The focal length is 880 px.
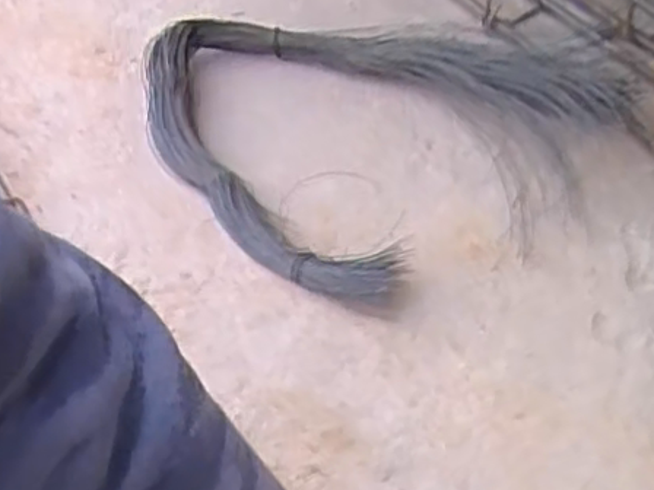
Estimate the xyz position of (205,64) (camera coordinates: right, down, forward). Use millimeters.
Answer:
(-124, -183, 895)

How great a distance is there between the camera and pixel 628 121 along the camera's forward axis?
2.384 feet

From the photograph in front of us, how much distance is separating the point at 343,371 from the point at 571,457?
16.6cm

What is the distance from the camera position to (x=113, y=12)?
0.963 metres

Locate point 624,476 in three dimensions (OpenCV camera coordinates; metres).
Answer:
(0.189, 0.147, 0.566)

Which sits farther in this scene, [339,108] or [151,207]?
[339,108]

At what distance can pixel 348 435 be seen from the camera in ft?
1.970

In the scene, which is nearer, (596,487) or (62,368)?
(62,368)

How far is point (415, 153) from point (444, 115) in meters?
0.049

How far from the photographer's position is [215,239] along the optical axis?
714mm

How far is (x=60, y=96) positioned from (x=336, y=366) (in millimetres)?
433

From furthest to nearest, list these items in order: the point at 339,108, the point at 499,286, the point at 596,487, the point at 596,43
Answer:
1. the point at 339,108
2. the point at 596,43
3. the point at 499,286
4. the point at 596,487

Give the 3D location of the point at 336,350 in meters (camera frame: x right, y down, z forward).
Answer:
(0.007, 0.078, 0.653)

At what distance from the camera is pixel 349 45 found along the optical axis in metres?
0.869

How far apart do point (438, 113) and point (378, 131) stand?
5.7 cm

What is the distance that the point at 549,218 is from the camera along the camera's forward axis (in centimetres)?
72.1

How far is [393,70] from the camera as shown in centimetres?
84.1

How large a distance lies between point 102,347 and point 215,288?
0.462 metres

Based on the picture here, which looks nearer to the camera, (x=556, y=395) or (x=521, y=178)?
(x=556, y=395)

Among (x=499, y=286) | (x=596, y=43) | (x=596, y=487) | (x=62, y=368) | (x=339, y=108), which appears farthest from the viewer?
(x=339, y=108)

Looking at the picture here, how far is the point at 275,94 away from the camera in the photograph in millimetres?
865

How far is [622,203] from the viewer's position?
28.53 inches

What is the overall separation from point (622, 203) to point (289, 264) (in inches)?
10.93
